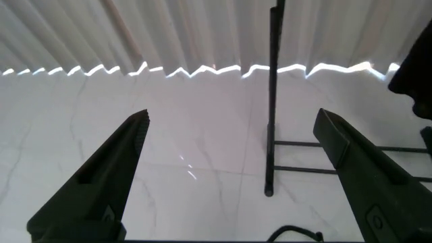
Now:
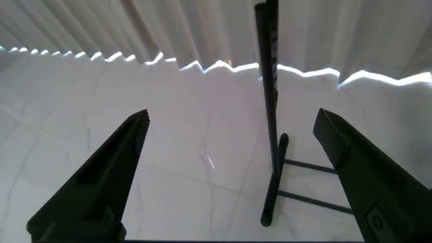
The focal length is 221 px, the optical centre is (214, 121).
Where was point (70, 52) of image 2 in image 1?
[42, 69]
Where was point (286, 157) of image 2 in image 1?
[275, 139]
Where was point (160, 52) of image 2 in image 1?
[145, 62]
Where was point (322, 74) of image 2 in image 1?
[291, 69]
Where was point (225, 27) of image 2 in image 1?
[209, 35]
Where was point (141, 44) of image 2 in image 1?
[125, 55]
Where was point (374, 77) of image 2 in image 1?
[330, 67]
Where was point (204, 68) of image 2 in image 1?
[189, 73]
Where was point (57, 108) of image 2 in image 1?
[37, 125]
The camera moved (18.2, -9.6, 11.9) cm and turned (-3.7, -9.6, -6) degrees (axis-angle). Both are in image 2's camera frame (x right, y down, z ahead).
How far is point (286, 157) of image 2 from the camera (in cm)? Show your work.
In image 1: (275, 139)
Lens distortion: small
With the camera's turn undone = (275, 139) rotated by (3.7, 9.6, 6) degrees = (315, 134)
Shift in x = 315 − 286 = 29 px
Pixels from centre = 315 − 214 = 101 px
Depth = (focal length × move right − pixels from centre × move ahead) / shift = (221 × 18.2 − 101 × 11.9) / 29 = (4022.2 − 1201.9) / 29 = 2820.3 / 29 = 97.3 cm
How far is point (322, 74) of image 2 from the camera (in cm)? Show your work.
In image 1: (291, 69)
Lens distortion: small
With the camera's turn undone = (291, 69) rotated by (3.7, 9.6, 6) degrees = (344, 60)
Shift in x = 344 − 322 = 22 px
Pixels from centre = 344 − 214 = 130 px
Depth = (focal length × move right − pixels from centre × move ahead) / shift = (221 × 18.2 − 130 × 11.9) / 22 = (4022.2 − 1547) / 22 = 2475.2 / 22 = 112.5 cm
